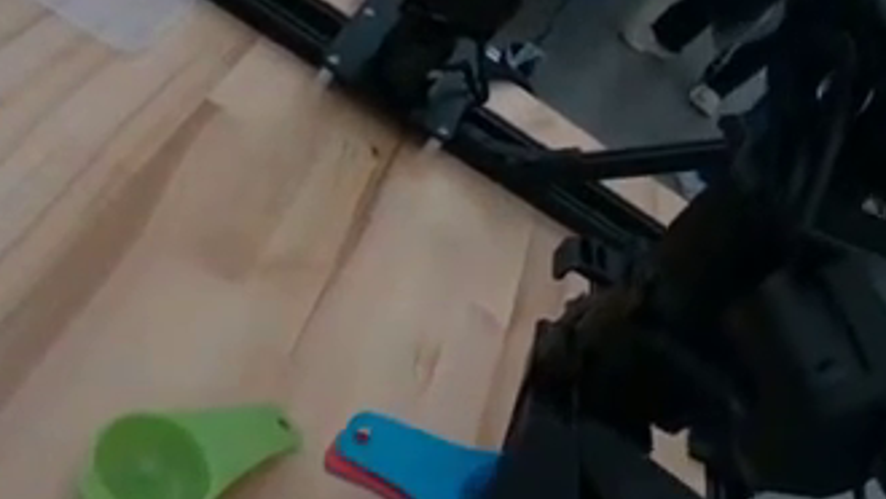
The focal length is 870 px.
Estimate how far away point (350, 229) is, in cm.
64.1
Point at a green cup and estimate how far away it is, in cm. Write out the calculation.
Pixel: (170, 457)
Endpoints: (80, 481), (257, 468)
Apparent size = sqrt((257 - 80)^2 + (481 - 468)^2) = 177 px
Actual size ≈ 8.7 cm
Depth = focal length * actual size / apparent size = 870 * 8.7 / 177 = 42.8 cm
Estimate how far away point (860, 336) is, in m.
0.288
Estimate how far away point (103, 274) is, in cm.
49.7
